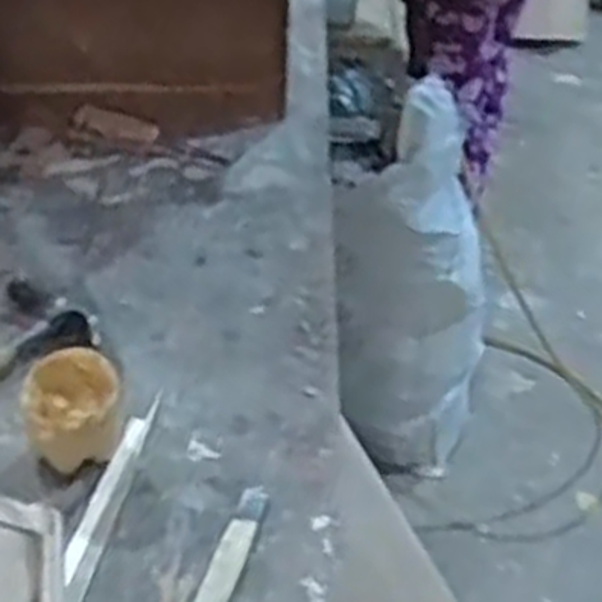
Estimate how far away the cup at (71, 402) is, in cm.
68.4
